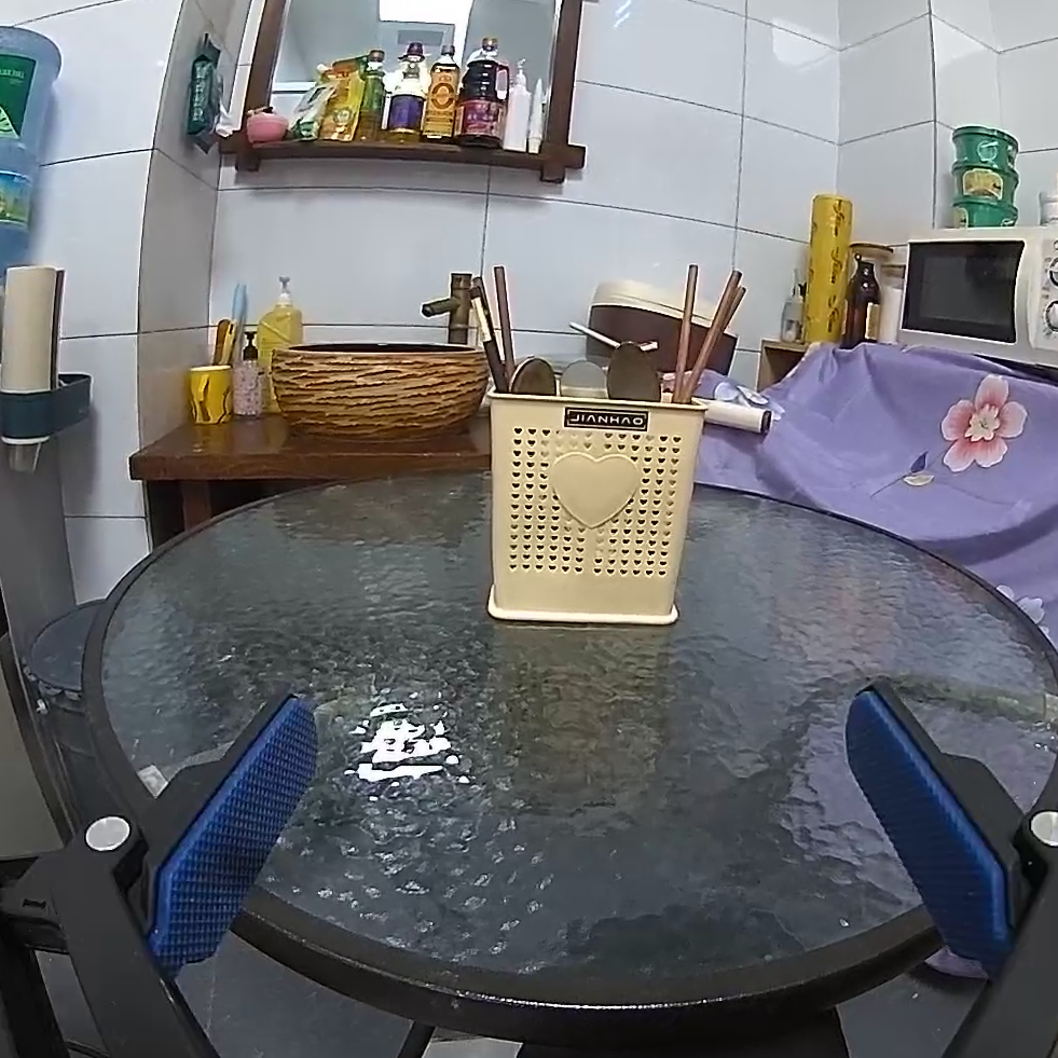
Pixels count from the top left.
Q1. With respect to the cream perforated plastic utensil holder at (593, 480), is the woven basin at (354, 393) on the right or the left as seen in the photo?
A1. Left

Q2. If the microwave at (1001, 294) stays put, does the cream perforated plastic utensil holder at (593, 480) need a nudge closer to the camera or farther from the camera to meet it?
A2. Farther

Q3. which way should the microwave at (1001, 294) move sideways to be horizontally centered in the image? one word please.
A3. Left

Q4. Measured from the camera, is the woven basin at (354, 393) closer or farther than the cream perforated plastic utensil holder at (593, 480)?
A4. Farther

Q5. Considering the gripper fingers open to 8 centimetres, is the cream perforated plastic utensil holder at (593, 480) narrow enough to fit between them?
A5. Nope

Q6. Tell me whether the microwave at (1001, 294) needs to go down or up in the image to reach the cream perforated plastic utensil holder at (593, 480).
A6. Down

